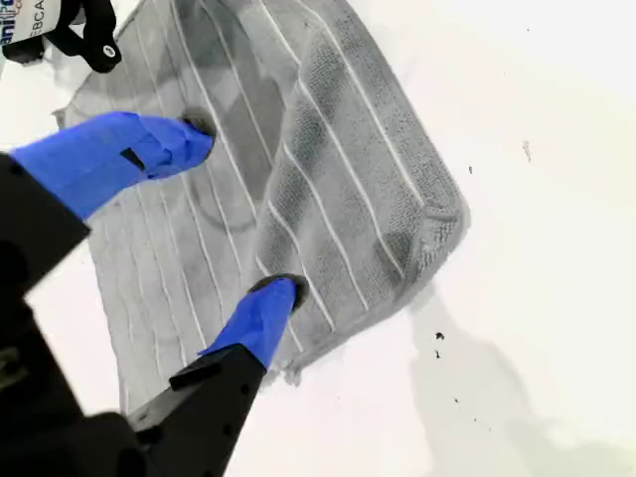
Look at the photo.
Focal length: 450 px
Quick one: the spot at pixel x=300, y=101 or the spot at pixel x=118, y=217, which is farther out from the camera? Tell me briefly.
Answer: The spot at pixel x=118, y=217 is deeper.
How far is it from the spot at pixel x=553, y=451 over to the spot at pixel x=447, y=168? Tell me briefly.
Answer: Roughly 0.119 metres in a straight line.
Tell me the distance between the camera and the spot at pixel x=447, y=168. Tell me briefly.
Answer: 0.195 metres, roughly.
